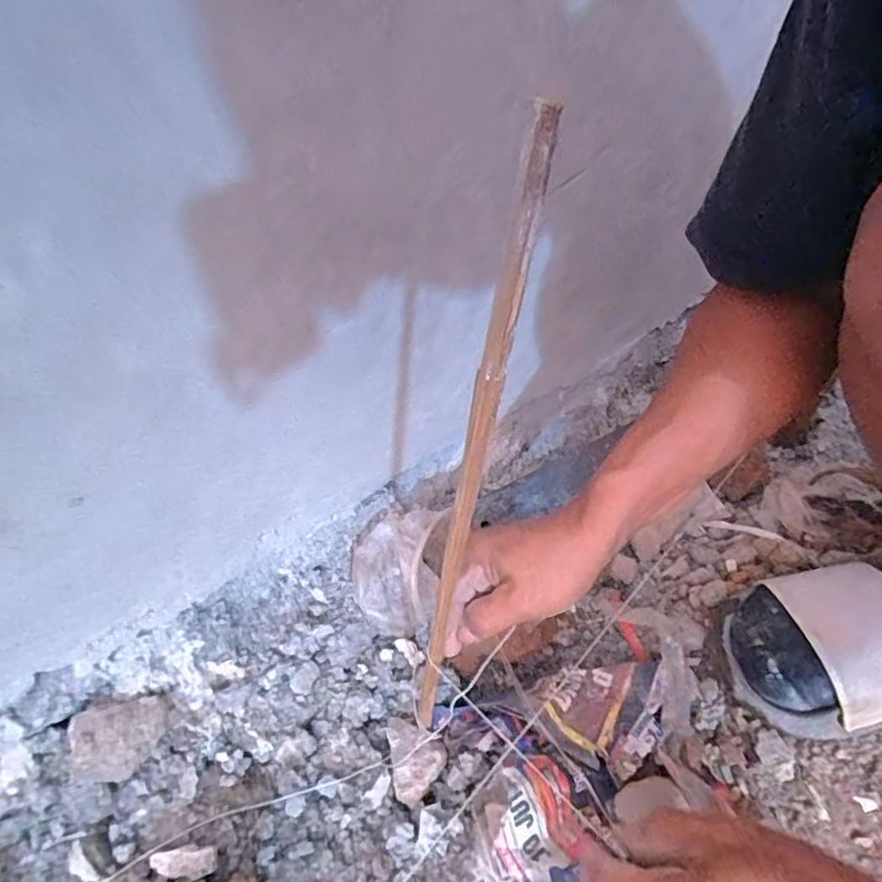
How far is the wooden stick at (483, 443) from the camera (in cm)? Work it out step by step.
Edges: (551, 102), (418, 716)
Physical size ≈ 31.9 cm
Apparent size = √((551 − 418)² + (716 − 102)²) = 628 px
Focal length ≈ 520 px
Depth = focal length × physical size / apparent size = 520 × 31.9 / 628 = 26.4 cm
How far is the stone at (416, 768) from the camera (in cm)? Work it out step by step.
Edges: (401, 718), (412, 808)
Physical size ≈ 6.5 cm
Apparent size = √((412 − 401)² + (808 − 718)²) = 91 px
Depth = focal length × physical size / apparent size = 520 × 6.5 / 91 = 37.1 cm
